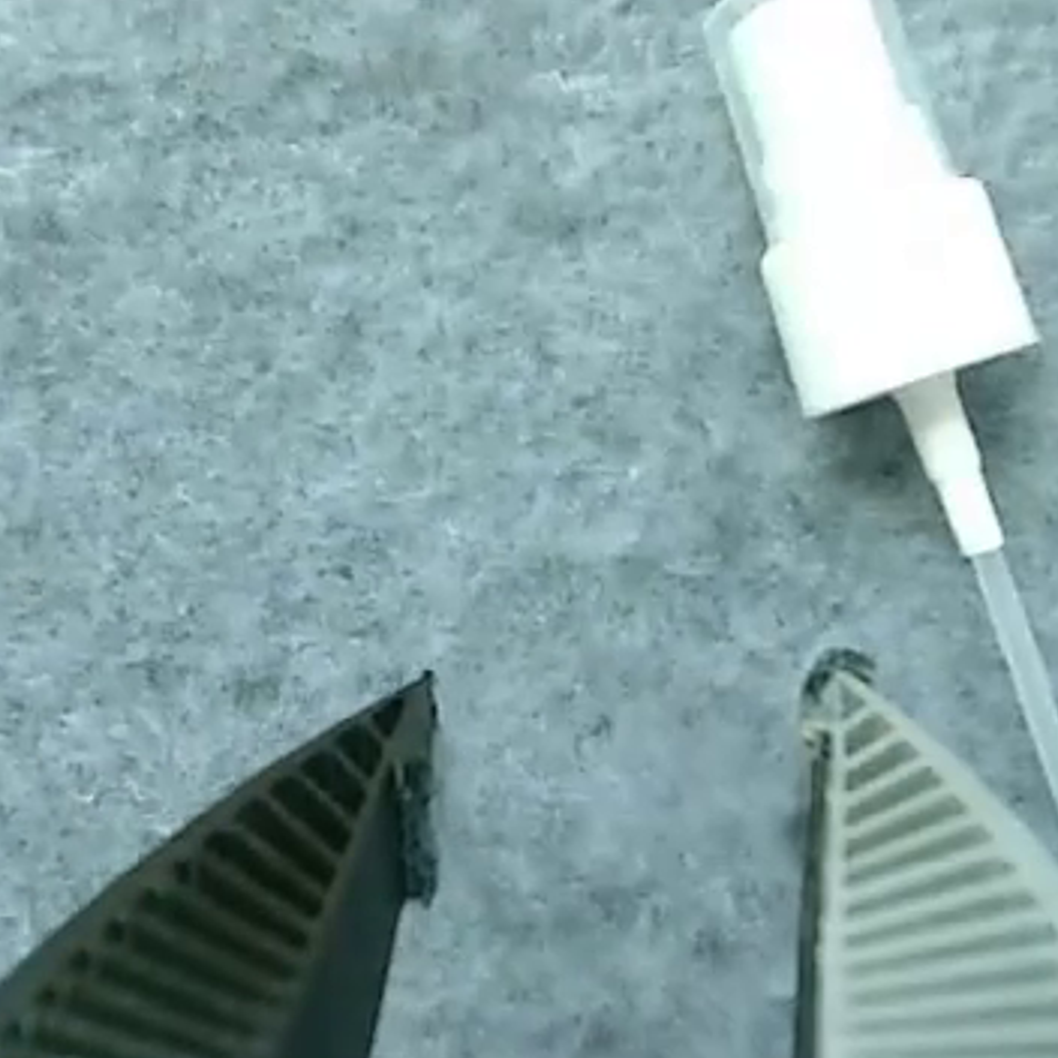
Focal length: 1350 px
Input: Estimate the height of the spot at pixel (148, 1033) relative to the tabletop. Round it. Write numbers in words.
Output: Seven centimetres
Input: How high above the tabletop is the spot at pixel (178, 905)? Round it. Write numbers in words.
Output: Six centimetres
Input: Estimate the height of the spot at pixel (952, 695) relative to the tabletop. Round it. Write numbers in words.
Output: Zero centimetres
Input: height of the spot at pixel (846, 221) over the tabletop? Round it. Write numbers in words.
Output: Two centimetres
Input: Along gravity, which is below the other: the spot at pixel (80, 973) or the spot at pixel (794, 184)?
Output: The spot at pixel (794, 184)
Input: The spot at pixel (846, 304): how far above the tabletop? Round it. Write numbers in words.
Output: Two centimetres
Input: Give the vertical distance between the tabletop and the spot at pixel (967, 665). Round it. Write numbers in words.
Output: Zero centimetres
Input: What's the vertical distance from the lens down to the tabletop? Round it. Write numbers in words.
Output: Fifteen centimetres
